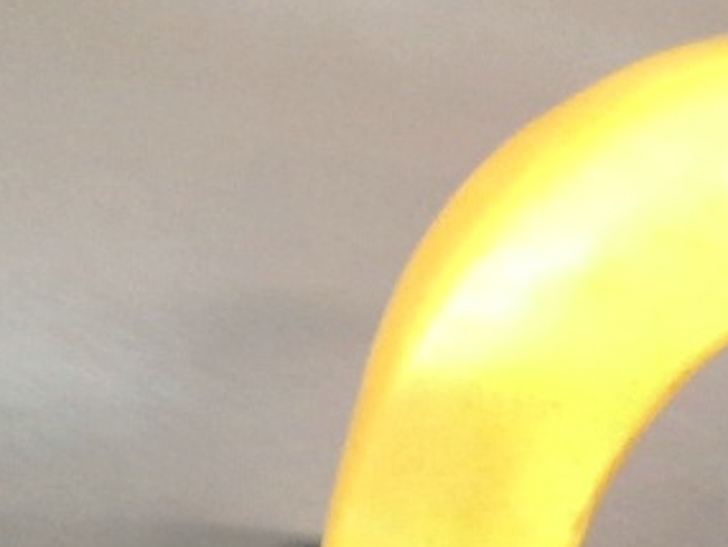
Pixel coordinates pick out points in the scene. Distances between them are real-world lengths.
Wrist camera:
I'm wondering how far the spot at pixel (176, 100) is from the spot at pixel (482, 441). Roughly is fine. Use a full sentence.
The spot at pixel (482, 441) and the spot at pixel (176, 100) sit about 33 cm from each other.

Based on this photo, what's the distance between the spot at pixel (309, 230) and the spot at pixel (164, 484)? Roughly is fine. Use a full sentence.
The distance of the spot at pixel (309, 230) from the spot at pixel (164, 484) is about 11 cm.

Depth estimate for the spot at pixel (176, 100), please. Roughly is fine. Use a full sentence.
The camera sees the spot at pixel (176, 100) at a depth of 42 cm.

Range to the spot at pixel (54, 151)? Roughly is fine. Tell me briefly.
The depth of the spot at pixel (54, 151) is 42 cm.

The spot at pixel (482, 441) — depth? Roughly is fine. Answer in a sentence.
The distance between the camera and the spot at pixel (482, 441) comes out to 11 cm.

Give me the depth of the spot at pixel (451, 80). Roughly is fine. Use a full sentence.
The estimated depth of the spot at pixel (451, 80) from the camera is 41 cm.

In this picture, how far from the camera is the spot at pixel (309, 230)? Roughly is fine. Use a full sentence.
The spot at pixel (309, 230) has a depth from the camera of 41 cm.

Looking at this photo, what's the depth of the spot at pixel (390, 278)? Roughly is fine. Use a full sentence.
The camera sees the spot at pixel (390, 278) at a depth of 40 cm.

